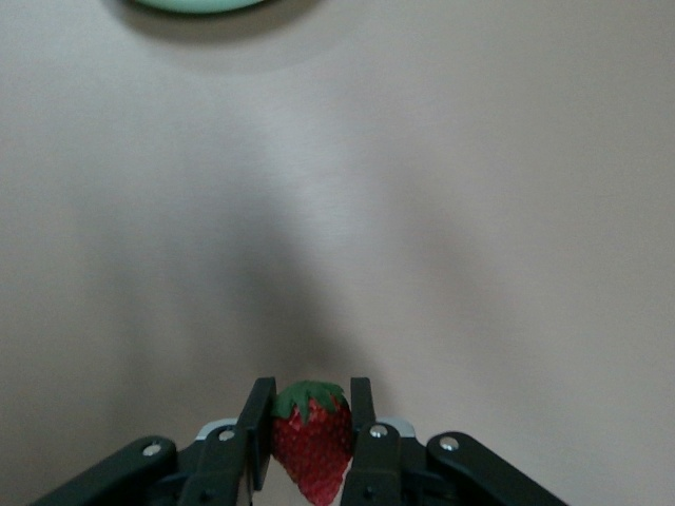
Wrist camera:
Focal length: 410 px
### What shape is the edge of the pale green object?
Smooth and curved

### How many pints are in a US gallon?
Eight pints

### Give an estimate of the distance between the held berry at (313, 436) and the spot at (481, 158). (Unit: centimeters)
18.4 cm.

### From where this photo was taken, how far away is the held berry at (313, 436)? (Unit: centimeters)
13.1 cm.

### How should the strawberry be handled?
Hold it gently with light pressure so it doesn't get crushed.

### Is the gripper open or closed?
It is closed around a strawberry.

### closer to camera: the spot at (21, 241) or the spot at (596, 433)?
The spot at (596, 433).

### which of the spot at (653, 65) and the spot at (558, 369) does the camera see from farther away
The spot at (653, 65).

